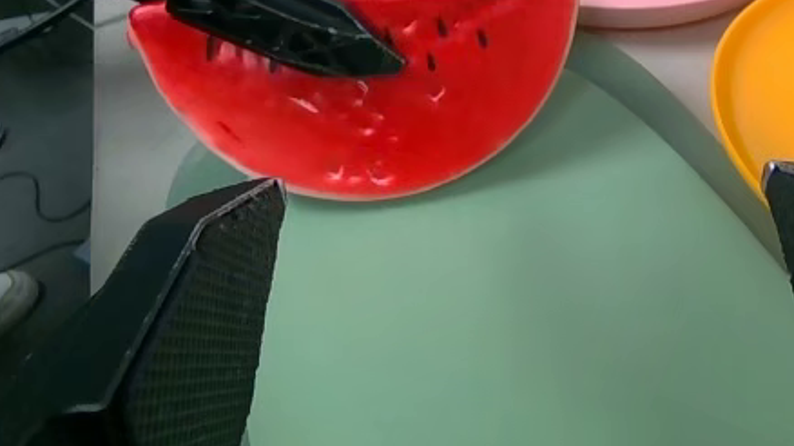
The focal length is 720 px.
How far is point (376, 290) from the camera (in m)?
0.247
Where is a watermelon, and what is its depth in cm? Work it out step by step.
Location: (481, 33)
Opposite edges: (177, 113), (564, 61)
Size in pixels = √((564 − 177)² + (113 − 61)²) = 390 px
True size ≈ 13.8 cm
Depth = focal length × true size / size in pixels = 720 × 13.8 / 390 = 25.5 cm
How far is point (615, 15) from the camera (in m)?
0.307
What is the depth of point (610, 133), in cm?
28.2
